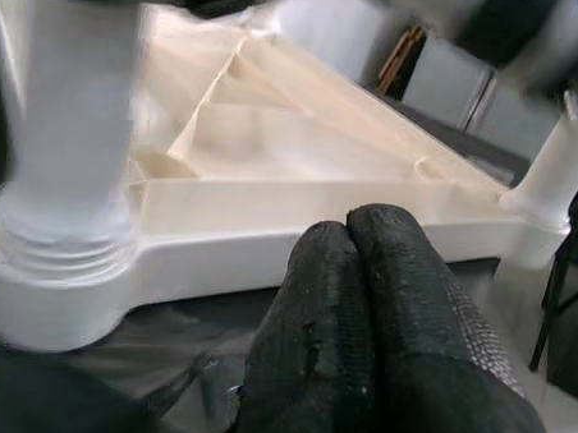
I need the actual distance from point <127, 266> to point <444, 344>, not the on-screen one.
170 mm
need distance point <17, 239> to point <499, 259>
320 mm
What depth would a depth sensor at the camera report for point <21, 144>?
187 mm
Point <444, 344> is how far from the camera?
61 mm
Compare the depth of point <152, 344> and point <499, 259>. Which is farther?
Point <499, 259>
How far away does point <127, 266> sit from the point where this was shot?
210 mm
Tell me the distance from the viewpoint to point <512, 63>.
236 mm
